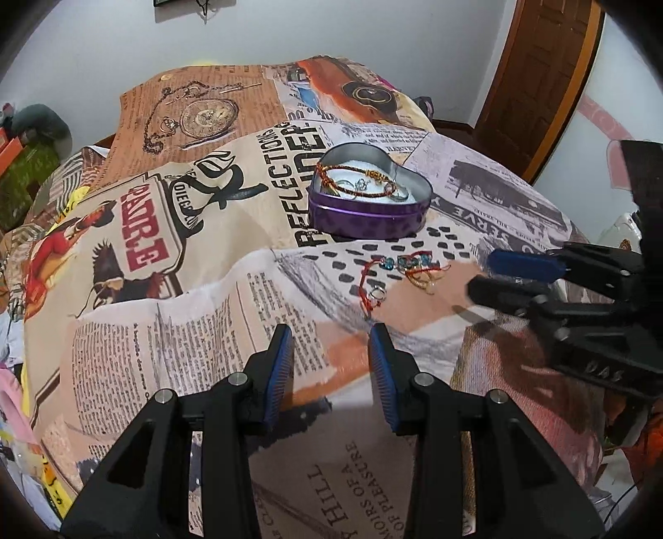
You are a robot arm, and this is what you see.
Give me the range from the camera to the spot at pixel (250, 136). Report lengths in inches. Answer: Roughly 11.6 inches
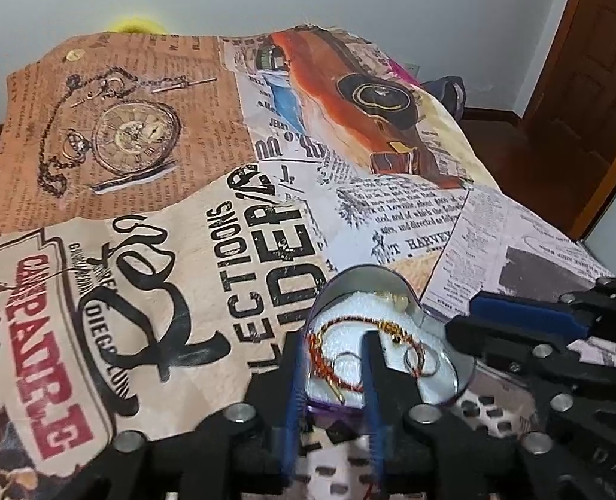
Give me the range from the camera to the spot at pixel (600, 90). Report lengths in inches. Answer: Roughly 50.1 inches
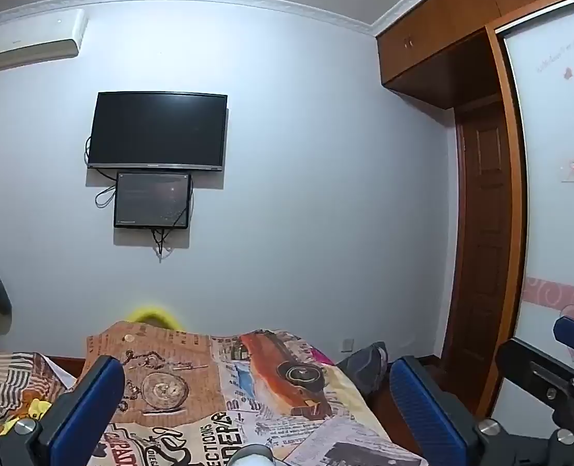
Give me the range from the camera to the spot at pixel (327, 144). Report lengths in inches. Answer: Roughly 74.3 inches
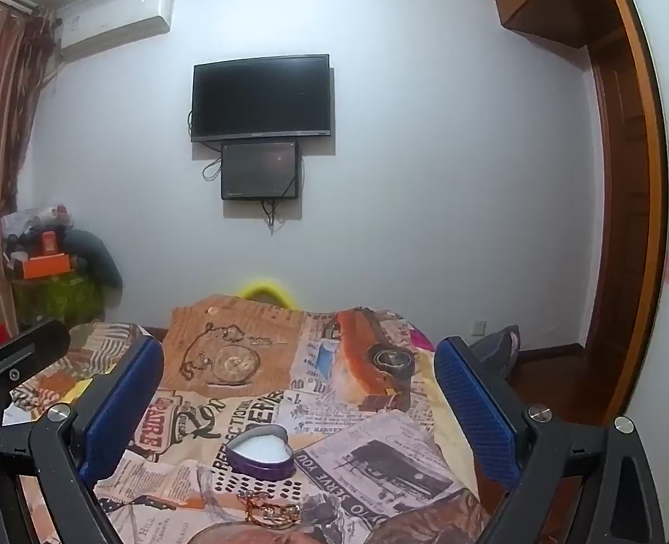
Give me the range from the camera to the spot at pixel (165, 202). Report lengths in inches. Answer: Roughly 66.4 inches
